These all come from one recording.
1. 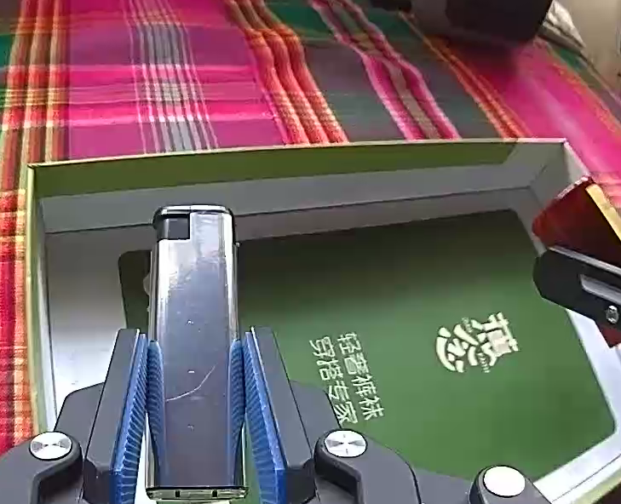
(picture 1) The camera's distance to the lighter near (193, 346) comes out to 119mm.
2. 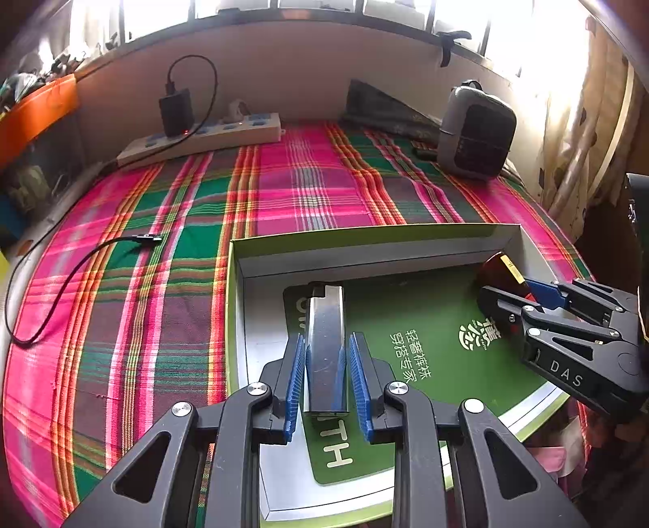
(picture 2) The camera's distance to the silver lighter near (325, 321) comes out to 133mm.
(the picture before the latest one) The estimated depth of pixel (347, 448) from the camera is 81mm.
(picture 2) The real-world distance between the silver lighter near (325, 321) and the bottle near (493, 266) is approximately 126mm.
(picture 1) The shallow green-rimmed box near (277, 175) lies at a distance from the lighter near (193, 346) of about 85mm.
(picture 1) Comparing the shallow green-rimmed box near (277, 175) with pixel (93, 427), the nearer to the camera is pixel (93, 427).
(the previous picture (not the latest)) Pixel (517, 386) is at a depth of 192mm.
